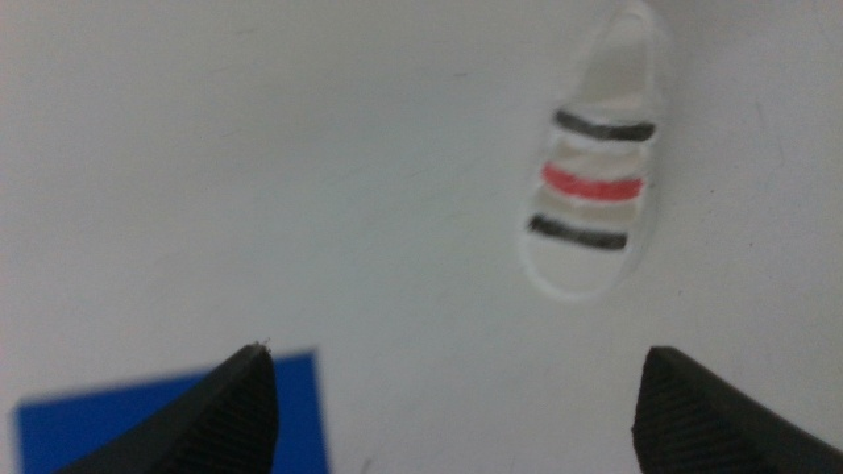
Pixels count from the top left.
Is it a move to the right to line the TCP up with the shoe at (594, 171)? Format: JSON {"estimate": true}
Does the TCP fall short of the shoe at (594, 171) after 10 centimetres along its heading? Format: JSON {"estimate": true}
